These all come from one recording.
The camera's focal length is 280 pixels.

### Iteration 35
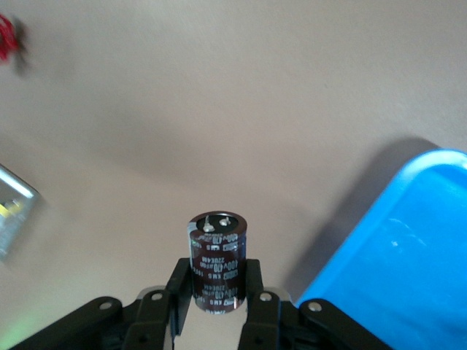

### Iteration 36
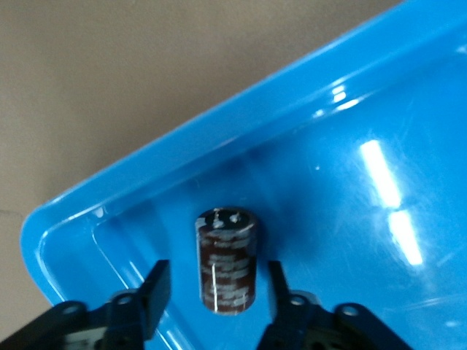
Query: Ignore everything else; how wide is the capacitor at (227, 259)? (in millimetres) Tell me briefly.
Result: About 28mm.
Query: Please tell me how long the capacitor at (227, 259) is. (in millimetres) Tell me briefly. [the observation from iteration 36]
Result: 53mm end to end.
